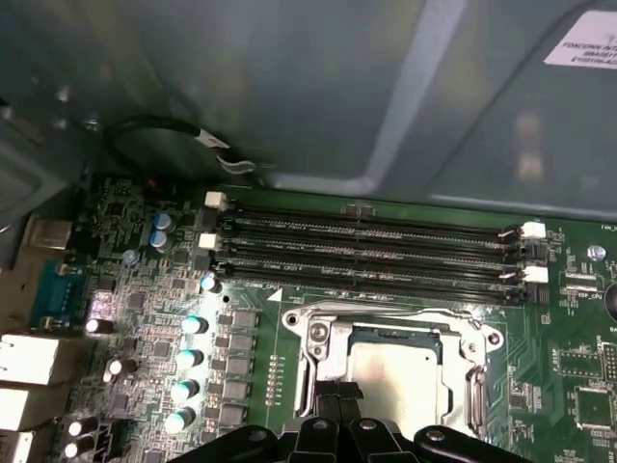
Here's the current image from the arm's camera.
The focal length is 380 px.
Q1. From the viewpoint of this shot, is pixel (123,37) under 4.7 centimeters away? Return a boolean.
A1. False

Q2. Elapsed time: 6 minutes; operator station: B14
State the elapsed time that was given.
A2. 6 minutes

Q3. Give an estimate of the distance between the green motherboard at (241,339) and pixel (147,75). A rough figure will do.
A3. Approx. 11 centimeters.

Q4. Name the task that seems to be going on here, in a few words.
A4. Working on a computer's motherboard

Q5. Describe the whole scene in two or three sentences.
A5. A green circuit board sits inside a grey metal case, with a row of long black slots above a square, silver-topped chip in a metal frame. Small cylindrical components and metal-shelled ports line the left side. A black gripper reaches in from the bottom edge of the view.

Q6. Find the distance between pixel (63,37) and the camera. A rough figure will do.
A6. Approx. 11 centimeters.

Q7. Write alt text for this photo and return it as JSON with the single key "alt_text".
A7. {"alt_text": "A black gripper over a green computer motherboard with a silver processor and black memory slots inside a grey metal case"}

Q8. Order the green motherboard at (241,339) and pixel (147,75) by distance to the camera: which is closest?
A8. Pixel (147,75).

